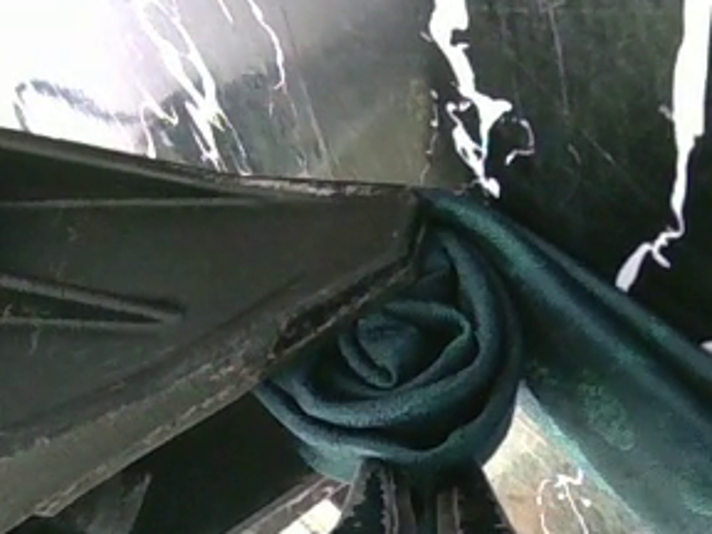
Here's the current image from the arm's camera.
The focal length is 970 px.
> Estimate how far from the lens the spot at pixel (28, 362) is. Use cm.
13.6
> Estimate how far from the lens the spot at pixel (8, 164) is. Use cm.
14.9
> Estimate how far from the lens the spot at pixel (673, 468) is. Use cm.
11.9
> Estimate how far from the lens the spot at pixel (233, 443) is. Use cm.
16.6
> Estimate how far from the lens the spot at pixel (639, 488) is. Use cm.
12.8
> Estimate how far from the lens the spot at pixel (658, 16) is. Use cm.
9.0
